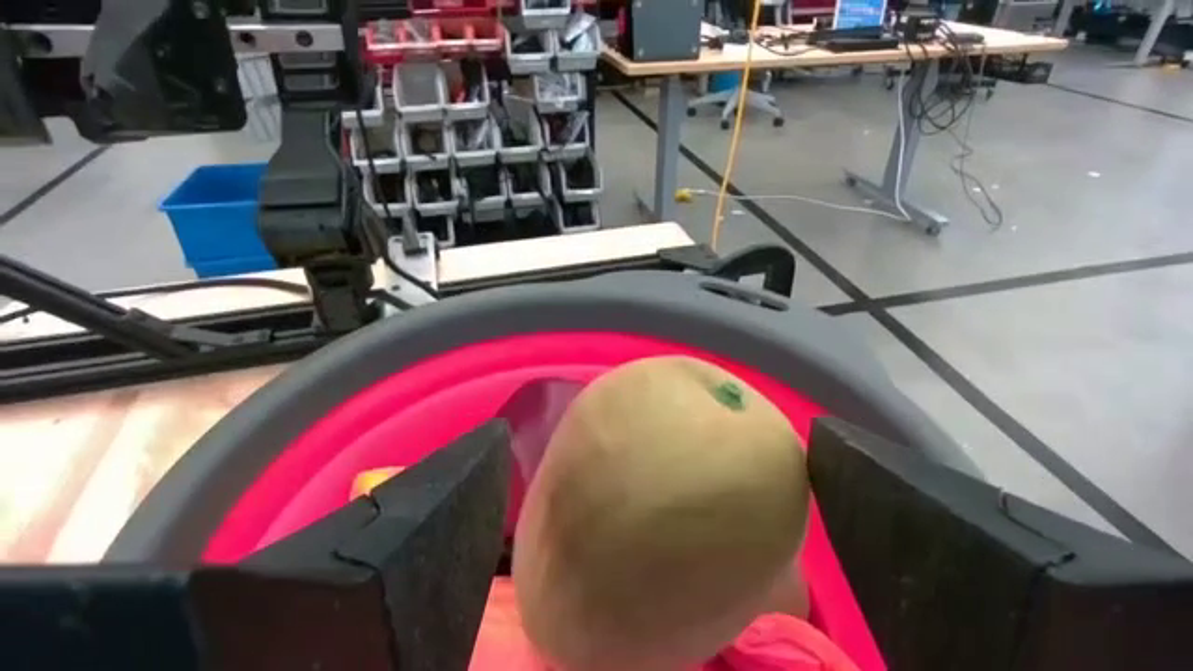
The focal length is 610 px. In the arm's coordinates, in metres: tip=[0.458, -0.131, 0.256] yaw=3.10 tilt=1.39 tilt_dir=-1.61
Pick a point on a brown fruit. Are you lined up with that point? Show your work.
Brown fruit: pixel (664, 489)
Where the gripper would land, going straight down: (657, 443)
Offset right in the image ≈ -0.001 m
Offset up in the image ≈ -0.012 m
Image right, in the arm's axes = (cos(yaw), sin(yaw)) = (cos(3.10), sin(3.10)) = (-0.999, 0.042)
Image up, in the arm's axes = (-sin(yaw), cos(yaw)) = (-0.042, -0.999)
Move = offset right · image right + offset up · image up = -0.001 · (-0.999, 0.042) + (-0.012) · (-0.042, -0.999) = (0.002, 0.012) m
Target = tip + move = (0.458, -0.131) + (0.002, 0.012) = (0.460, -0.119) m
Length of the move = √(0.002² + 0.012²) = 0.012 m
Lined up (within 0.02 m)? 0.012 < 0.02, so yes
